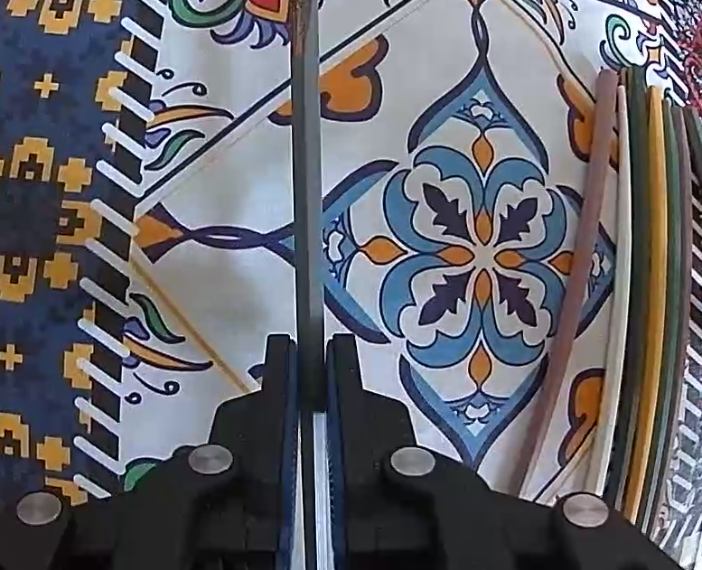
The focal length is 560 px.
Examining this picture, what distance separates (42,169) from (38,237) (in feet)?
0.058

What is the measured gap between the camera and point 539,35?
16.9cm

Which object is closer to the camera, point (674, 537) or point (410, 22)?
point (410, 22)

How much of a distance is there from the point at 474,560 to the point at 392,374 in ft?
0.288

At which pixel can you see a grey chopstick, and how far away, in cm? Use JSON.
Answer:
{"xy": [305, 173], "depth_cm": 11.7}

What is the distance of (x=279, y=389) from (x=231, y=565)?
36 millimetres

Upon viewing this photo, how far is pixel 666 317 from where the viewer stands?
174 mm

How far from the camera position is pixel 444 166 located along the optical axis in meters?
0.156

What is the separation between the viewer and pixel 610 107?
175 mm

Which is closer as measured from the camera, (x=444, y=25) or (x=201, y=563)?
(x=201, y=563)

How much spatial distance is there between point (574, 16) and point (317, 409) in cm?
16.2

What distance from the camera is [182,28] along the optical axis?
5.31 inches

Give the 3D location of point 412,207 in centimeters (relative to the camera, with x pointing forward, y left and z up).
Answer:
(15.3, -1.7, 2.1)

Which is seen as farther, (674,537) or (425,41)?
(674,537)

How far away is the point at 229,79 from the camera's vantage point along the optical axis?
138mm

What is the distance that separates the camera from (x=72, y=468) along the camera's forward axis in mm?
123

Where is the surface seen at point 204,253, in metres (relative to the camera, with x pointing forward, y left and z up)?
(0.135, 0.036, 0.008)

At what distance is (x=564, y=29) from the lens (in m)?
0.173
